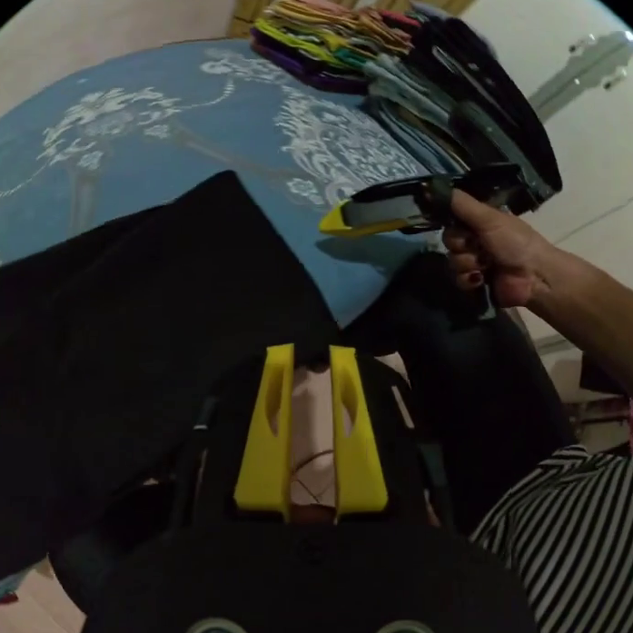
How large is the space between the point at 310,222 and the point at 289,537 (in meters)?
0.351

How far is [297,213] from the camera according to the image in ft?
1.126

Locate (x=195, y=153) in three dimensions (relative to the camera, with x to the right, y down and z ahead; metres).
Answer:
(-0.182, -0.258, 0.331)

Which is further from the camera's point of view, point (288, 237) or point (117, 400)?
point (288, 237)

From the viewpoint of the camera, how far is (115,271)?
0.223m

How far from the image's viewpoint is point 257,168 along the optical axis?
355mm

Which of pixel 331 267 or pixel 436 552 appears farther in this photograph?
pixel 331 267

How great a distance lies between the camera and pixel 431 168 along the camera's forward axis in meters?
0.534

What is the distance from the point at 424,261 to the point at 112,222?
1.428 feet

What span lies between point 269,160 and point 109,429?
0.418 metres

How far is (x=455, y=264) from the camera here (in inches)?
7.99

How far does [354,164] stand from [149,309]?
42.0 centimetres

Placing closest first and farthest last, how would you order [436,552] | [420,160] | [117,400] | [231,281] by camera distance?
[436,552] → [117,400] → [231,281] → [420,160]

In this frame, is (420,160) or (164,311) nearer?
(164,311)

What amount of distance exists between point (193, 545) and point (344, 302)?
307mm

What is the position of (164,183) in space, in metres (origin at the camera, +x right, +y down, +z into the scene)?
(-0.205, -0.191, 0.295)

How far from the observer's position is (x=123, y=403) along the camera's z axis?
0.187 metres

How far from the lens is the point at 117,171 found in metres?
0.279

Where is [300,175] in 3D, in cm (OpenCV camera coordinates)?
(-2.5, -22.4, 37.6)

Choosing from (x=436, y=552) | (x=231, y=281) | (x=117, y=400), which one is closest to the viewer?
(x=436, y=552)

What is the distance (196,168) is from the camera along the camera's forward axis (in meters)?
0.321

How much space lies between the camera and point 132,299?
222 mm

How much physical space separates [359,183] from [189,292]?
1.105 ft
